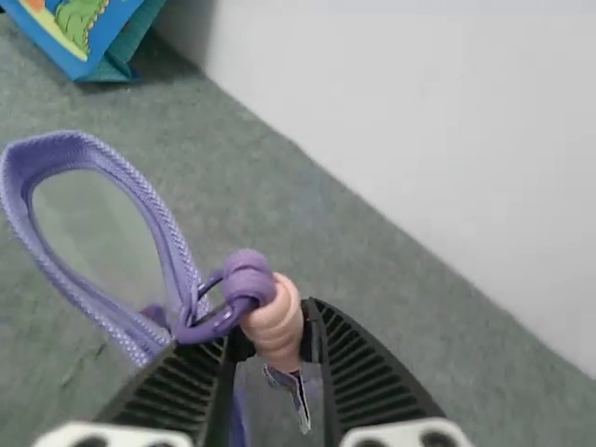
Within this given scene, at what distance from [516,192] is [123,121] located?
16.34 inches

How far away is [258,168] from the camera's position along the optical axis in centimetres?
48.5

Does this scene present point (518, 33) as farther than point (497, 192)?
No

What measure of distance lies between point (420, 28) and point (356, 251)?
22.6cm

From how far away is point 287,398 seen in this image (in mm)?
330

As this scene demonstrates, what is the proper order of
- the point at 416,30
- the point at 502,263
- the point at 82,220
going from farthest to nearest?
the point at 502,263, the point at 416,30, the point at 82,220

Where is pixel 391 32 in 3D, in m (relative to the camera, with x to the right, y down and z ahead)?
(0.082, -0.186, 0.408)

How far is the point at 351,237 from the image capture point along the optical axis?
463 millimetres

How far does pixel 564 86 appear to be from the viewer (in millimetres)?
344

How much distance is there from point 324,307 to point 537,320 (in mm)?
420

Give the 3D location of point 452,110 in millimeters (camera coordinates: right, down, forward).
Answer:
(140, -110, 406)

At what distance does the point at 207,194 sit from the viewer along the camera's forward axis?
0.435 meters

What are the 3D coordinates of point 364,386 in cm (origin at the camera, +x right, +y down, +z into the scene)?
(1.2, 3.4, 8.7)

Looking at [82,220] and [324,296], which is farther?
[324,296]

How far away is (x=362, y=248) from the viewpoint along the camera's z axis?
0.457 meters

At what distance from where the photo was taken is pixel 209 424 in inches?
3.12

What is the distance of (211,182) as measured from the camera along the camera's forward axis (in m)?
0.447

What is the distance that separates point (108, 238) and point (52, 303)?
0.202 feet

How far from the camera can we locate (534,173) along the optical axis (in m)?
0.388

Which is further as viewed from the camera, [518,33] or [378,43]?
[378,43]

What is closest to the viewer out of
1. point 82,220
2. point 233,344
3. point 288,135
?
point 233,344

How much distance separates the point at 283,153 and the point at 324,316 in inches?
16.48
